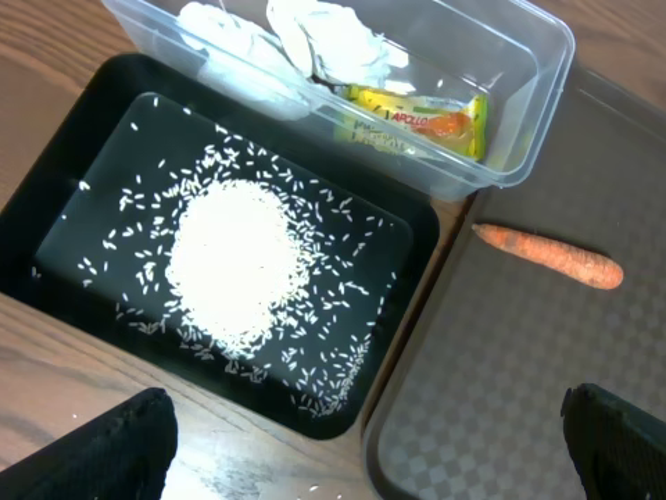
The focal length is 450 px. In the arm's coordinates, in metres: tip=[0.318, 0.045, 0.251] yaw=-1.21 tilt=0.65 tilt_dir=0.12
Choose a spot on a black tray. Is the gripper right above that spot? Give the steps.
Black tray: at (636, 192)
Going straight down, the gripper lands at: (305, 349)
Offset right in the image: about 0.300 m
Offset up in the image: about 0.143 m
Image right, in the arm's axes = (cos(yaw), sin(yaw)) = (cos(-1.21), sin(-1.21)) = (0.353, -0.936)
Image up, in the arm's axes = (-sin(yaw), cos(yaw)) = (0.936, 0.353)
Move = offset right * image right + offset up * image up = 0.300 * (0.353, -0.936) + 0.143 * (0.936, 0.353) = (0.240, -0.230) m
Target = tip + move = (0.318, 0.045) + (0.240, -0.230) = (0.558, -0.185) m
Length of the move = sqrt(0.240^2 + (-0.230)^2) = 0.332 m
Lined up (within 0.02 m)? 0.332 >= 0.02, so no
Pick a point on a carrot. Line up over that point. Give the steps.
Carrot: at (577, 263)
Going straight down, the gripper lands at: (305, 349)
Offset right in the image: about 0.226 m
Offset up in the image: about 0.073 m
Image right, in the arm's axes = (cos(yaw), sin(yaw)) = (cos(-1.21), sin(-1.21)) = (0.353, -0.936)
Image up, in the arm's axes = (-sin(yaw), cos(yaw)) = (0.936, 0.353)
Move = offset right * image right + offset up * image up = 0.226 * (0.353, -0.936) + 0.073 * (0.936, 0.353) = (0.148, -0.186) m
Target = tip + move = (0.318, 0.045) + (0.148, -0.186) = (0.466, -0.141) m
Length of the move = sqrt(0.148^2 + (-0.186)^2) = 0.238 m
Already lined up (within 0.02 m)? 0.238 >= 0.02, so no
